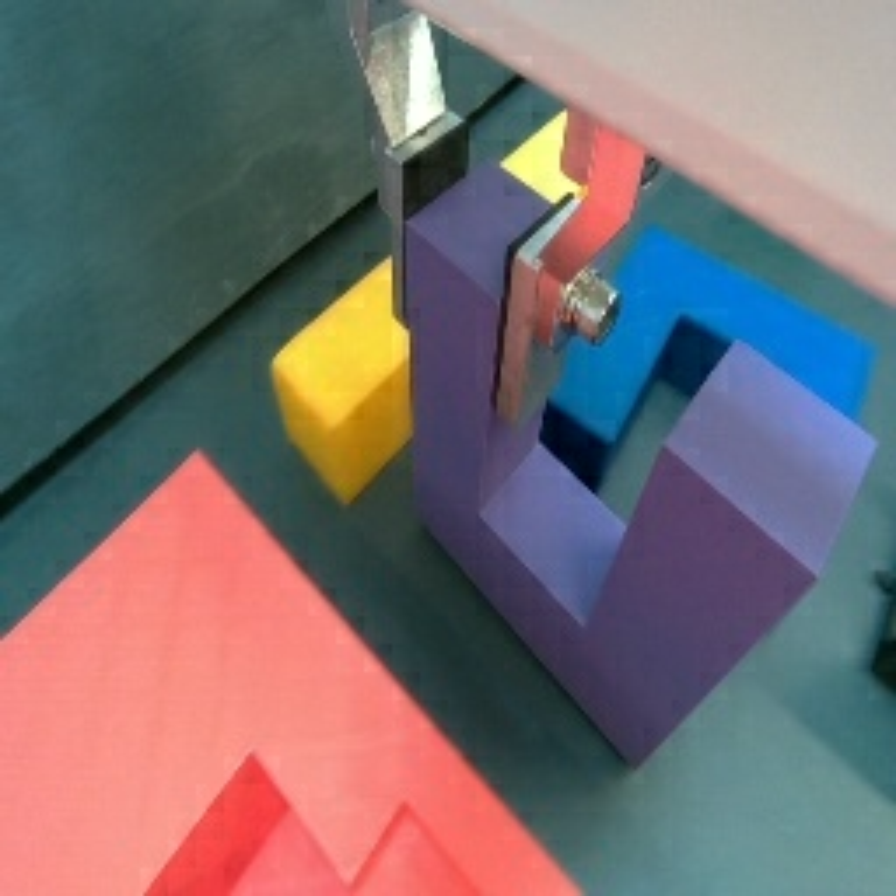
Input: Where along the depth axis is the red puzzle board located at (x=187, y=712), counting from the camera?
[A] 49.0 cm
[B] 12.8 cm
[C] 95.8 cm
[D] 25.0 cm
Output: B
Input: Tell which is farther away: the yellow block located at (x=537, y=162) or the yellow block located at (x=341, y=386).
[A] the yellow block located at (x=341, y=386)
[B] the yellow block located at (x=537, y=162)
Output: B
